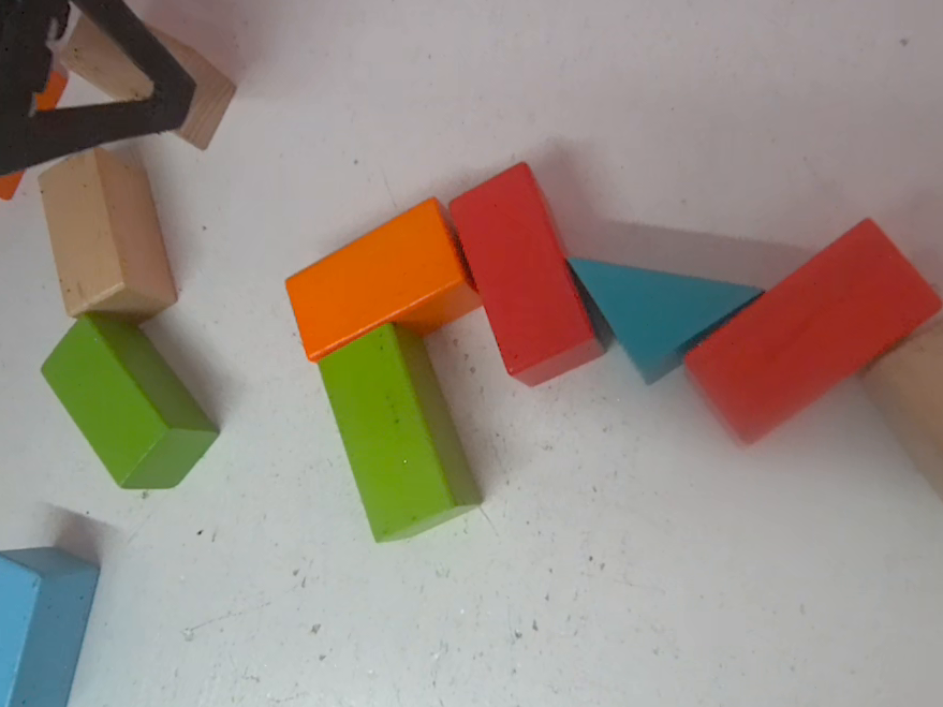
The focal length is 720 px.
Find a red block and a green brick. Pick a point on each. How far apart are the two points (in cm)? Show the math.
Red block: pixel (852, 300), depth ≈ 19.3 cm
Green brick: pixel (415, 484), depth ≈ 22.6 cm
Gap in the image plane ≈ 12.9 cm
Depth gap = 22.6 − 19.3 = 3.3 cm
Total distance = √(gap in the image plane² + depth gap²) = √(12.9² + 3.3²) = 13.3 cm
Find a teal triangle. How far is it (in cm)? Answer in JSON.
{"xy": [659, 309], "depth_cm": 21.0}
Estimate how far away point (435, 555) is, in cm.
25.4
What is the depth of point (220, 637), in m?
0.275
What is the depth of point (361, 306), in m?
0.241
